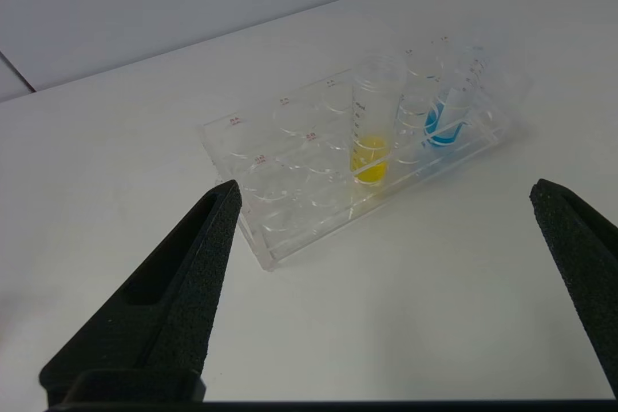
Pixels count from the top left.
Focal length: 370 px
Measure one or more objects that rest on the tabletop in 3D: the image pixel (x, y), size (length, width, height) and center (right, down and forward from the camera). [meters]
- clear plastic tube rack: [307, 162]; [0.322, 0.144, 0.122]; [0.073, -0.109, 0.290] m

